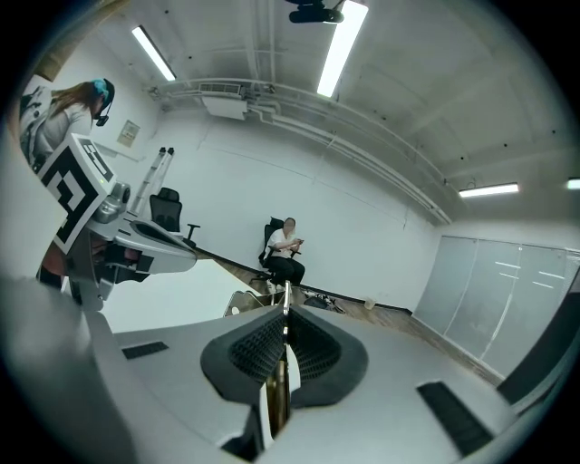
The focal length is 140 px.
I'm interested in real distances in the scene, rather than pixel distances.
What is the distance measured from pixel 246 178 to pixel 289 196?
87.8cm

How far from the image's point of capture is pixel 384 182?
2.603 metres

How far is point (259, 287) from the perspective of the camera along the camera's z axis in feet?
7.042

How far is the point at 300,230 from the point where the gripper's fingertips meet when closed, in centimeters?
243.7

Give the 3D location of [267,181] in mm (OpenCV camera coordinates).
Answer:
(-420, -992, 2397)

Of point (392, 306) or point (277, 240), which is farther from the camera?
point (392, 306)

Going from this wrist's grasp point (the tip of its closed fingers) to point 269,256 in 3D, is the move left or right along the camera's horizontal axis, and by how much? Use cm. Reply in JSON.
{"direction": "left", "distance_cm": 30.8}

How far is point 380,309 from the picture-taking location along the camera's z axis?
2.715 m

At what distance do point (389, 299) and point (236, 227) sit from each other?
3987 mm

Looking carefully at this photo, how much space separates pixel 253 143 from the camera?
2.303 metres

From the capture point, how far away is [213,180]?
2313mm

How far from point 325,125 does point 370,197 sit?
5.615 ft

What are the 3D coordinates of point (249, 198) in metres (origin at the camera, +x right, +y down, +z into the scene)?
(-0.752, -0.671, 2.403)

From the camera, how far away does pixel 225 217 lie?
7.881 feet

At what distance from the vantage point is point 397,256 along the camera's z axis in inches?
108.42

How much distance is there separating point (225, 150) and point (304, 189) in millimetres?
1744

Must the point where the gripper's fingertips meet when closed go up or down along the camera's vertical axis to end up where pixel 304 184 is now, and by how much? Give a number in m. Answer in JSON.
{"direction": "up", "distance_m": 1.011}

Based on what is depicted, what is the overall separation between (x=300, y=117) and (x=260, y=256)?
8.767ft

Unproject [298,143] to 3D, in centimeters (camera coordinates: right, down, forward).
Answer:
(15.8, -180.2, 237.5)

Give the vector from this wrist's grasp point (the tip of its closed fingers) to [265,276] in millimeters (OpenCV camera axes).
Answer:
(-450, 693, 2260)

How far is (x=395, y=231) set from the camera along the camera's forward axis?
2.702 m

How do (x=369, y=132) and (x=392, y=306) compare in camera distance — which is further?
(x=392, y=306)

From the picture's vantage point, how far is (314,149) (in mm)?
2412

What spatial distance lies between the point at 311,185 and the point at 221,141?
2.017 meters
